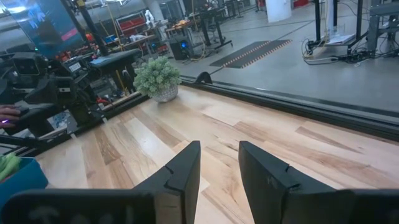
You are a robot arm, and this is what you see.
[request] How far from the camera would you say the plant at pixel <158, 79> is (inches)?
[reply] about 24.2 in
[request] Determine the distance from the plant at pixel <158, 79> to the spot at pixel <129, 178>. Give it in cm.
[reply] about 32.0 cm
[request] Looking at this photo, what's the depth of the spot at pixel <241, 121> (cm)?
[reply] about 45.1 cm
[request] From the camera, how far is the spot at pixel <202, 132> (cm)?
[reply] about 46.0 cm
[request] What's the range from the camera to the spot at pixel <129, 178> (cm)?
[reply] about 39.3 cm
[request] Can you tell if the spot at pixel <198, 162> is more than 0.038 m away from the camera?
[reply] yes
